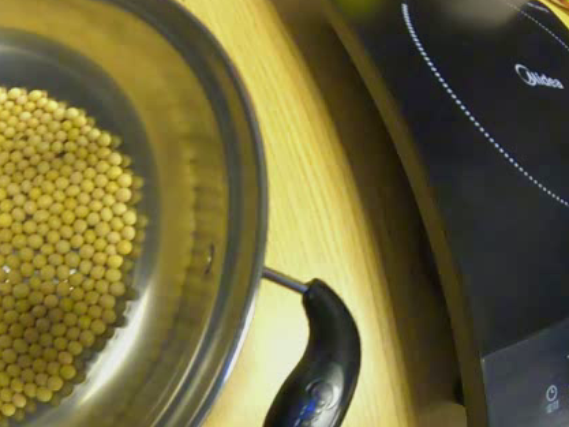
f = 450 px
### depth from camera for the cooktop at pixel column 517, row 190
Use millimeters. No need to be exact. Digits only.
196

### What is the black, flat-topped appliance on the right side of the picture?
A Midea cooktop

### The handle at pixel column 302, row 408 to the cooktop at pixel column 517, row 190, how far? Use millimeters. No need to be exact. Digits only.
161

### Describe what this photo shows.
A shiny metal pan holding a layer of small, round, yellowish beans sits on a light wooden surface, with its black handle pointing toward the bottom of the picture. To the right is a black cooktop with a dotted white curve and a brand name on it.

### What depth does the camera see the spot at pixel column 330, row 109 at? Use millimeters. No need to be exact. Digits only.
251

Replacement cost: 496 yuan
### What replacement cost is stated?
496 yuan

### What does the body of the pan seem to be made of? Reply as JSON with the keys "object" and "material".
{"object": "pan", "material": "metal"}

